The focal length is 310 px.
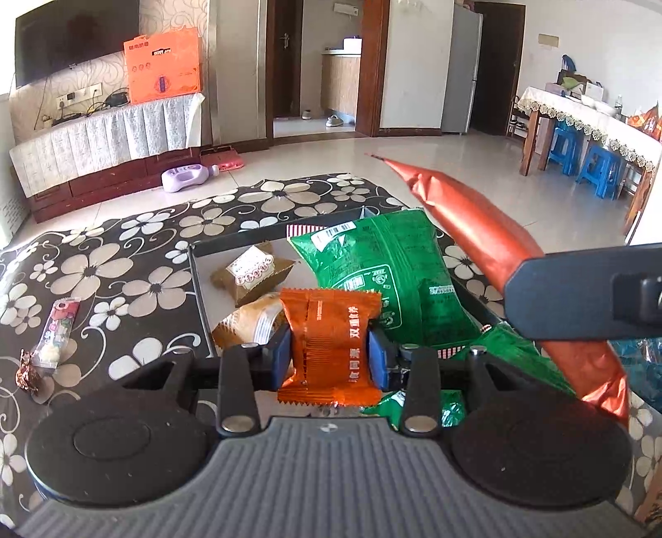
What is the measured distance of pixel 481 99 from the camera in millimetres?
3072

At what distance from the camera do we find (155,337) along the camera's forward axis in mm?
208

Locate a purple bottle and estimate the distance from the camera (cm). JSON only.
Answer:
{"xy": [186, 178], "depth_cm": 146.3}

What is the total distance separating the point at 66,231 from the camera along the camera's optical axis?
12.76 inches

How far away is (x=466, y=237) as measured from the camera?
73mm

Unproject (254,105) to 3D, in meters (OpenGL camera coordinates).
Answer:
(-0.521, 1.059, -1.893)

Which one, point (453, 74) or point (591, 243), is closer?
point (591, 243)

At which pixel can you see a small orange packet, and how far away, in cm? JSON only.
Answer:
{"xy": [330, 339], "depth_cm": 12.4}

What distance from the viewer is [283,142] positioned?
2318 mm

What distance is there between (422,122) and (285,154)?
151.9cm

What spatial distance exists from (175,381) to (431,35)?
3082 mm

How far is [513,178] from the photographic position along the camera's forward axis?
1996mm

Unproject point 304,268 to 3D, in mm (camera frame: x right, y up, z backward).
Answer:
(-20, -7, -240)

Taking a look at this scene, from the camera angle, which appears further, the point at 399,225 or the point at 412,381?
the point at 399,225

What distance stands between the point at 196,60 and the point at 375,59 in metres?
1.54

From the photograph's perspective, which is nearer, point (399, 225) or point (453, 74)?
point (399, 225)

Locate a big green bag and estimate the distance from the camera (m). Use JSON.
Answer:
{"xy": [385, 273], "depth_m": 0.178}

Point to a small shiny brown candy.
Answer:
[27,375]

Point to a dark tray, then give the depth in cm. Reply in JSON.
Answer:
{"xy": [197, 282], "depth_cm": 21.5}

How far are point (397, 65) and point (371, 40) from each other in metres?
0.31

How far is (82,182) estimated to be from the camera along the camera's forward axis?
1259mm

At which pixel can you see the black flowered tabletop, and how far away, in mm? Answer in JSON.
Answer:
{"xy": [104, 265], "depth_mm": 272}

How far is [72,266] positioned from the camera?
26.5 centimetres
